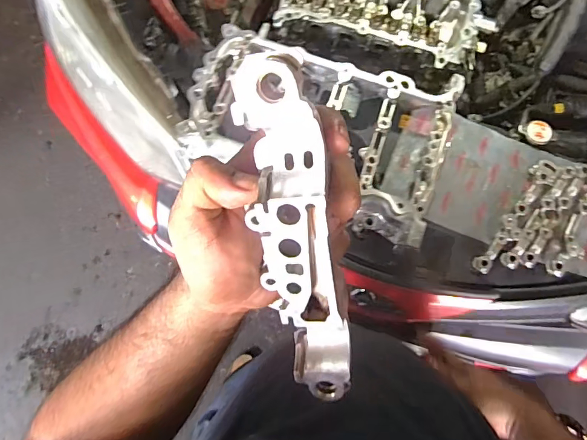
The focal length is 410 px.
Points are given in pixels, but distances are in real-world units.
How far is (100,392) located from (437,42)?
847mm

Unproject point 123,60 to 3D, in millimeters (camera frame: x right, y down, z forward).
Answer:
(-284, -267, 683)

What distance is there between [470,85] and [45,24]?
918 millimetres

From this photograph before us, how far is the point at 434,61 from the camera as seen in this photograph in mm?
820

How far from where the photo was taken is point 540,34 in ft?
2.992

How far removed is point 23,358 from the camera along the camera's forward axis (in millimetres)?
1526

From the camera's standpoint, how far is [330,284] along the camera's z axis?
0.667ft

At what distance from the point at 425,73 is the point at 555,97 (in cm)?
26.2

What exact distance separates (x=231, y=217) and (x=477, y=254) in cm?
53.0

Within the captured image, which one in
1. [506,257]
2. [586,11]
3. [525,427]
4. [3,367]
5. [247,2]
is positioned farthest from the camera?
[3,367]

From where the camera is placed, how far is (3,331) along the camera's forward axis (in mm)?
1634

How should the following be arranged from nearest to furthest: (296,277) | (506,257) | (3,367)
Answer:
1. (296,277)
2. (506,257)
3. (3,367)

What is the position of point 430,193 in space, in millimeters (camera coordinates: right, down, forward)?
(202, -40, 601)

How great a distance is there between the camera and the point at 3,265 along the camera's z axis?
5.400 feet

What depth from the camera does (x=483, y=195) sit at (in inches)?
25.59

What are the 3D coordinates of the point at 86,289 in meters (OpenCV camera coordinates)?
(-0.810, 0.271, 1.601)

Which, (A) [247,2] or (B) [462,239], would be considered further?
(A) [247,2]

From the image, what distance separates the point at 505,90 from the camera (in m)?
0.854

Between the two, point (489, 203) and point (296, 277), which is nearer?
point (296, 277)

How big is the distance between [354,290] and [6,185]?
1683mm

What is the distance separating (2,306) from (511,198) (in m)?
1.842

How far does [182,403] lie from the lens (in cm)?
33.3

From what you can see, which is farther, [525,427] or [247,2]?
[247,2]
